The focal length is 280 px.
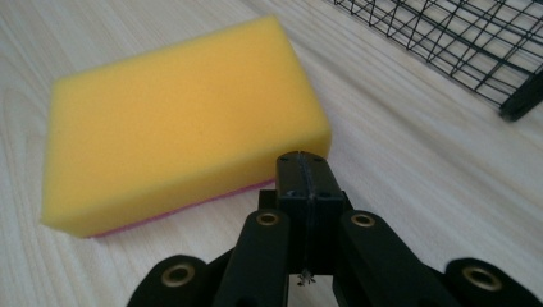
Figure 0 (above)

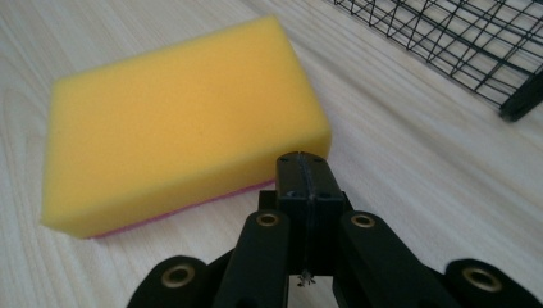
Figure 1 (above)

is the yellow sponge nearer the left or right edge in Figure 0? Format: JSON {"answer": "left"}
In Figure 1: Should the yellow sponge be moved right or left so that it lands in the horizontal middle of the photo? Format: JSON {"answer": "right"}
